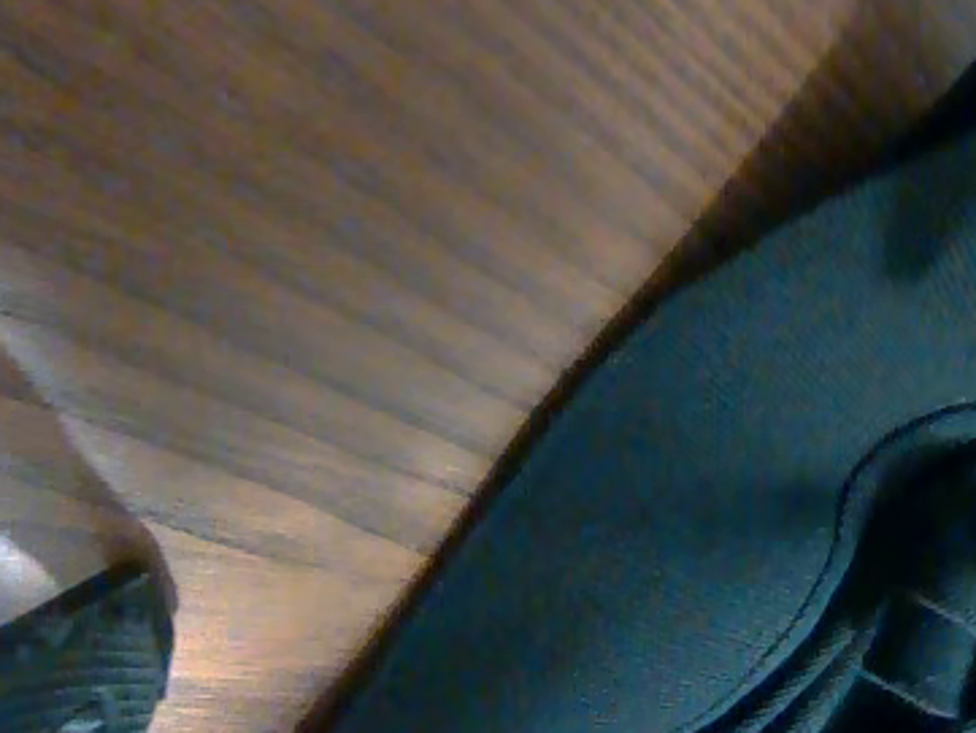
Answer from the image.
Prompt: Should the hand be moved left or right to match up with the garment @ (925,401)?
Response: right

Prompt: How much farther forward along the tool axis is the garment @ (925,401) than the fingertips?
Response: approx. 4.2 cm

